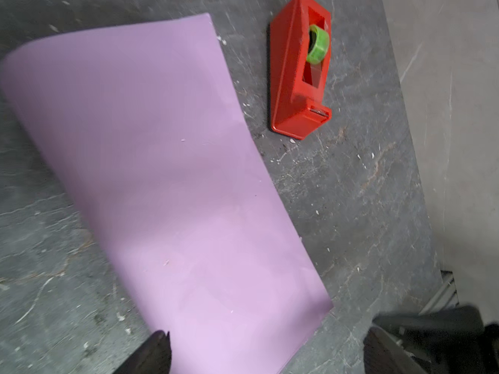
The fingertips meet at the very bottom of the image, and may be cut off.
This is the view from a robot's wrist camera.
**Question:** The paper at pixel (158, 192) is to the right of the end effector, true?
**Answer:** no

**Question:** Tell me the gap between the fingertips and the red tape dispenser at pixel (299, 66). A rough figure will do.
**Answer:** Something like 0.30 metres.

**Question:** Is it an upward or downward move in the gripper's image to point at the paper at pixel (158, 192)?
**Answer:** Move the hand up.

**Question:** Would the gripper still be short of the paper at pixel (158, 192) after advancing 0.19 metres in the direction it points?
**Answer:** no

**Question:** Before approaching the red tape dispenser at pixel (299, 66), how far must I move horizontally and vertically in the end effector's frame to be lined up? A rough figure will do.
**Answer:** Shift 0.04 metres right and 0.09 metres up.

